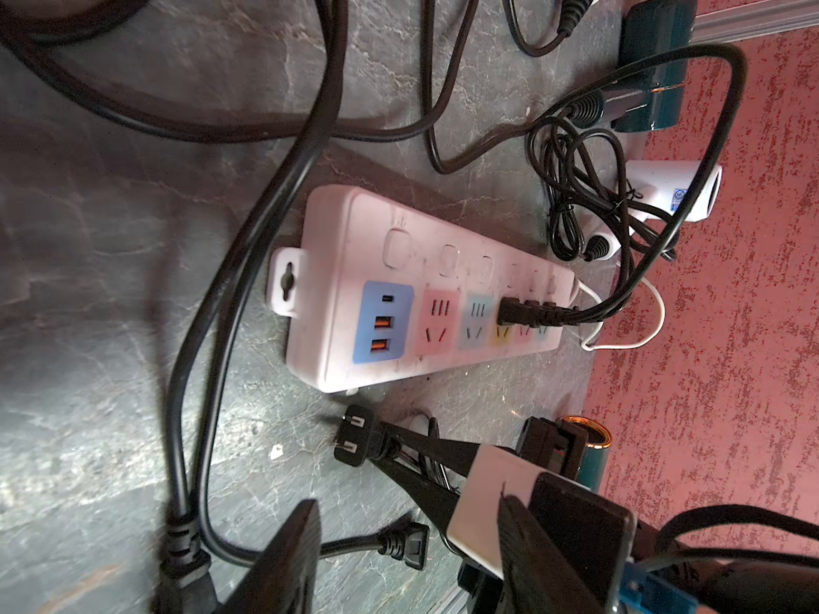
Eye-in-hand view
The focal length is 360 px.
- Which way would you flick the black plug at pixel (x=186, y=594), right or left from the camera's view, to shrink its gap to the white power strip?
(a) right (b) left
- (a)
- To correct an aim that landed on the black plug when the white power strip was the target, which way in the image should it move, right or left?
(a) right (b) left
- (a)
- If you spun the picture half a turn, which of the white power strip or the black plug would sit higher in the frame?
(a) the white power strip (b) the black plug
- (b)
